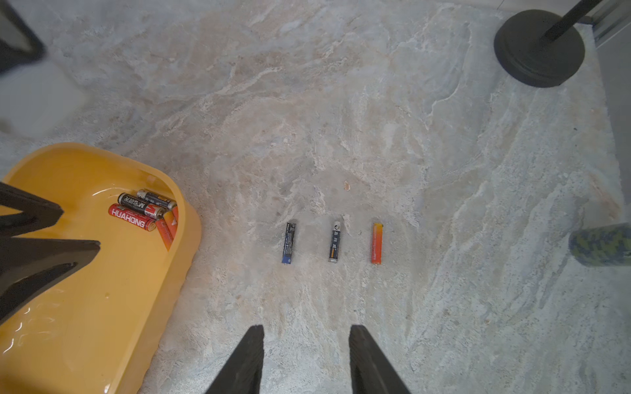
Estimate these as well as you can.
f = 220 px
- the shallow yellow plastic storage box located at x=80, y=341 distance from fingertips: 0.275 metres
- fingertips to the blue battery located at x=288, y=248: 0.150 metres
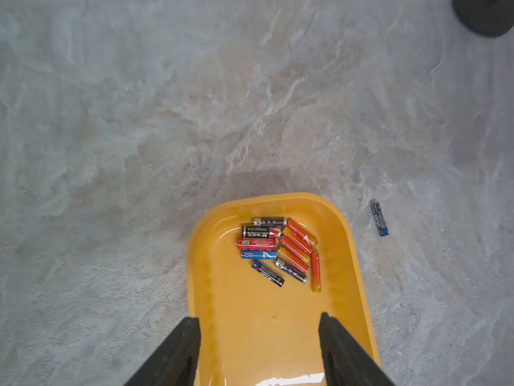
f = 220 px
- the orange-red battery located at x=291, y=224 distance from fingertips: 0.174 metres
- fingertips to the shallow yellow plastic storage box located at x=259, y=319: 0.170 metres
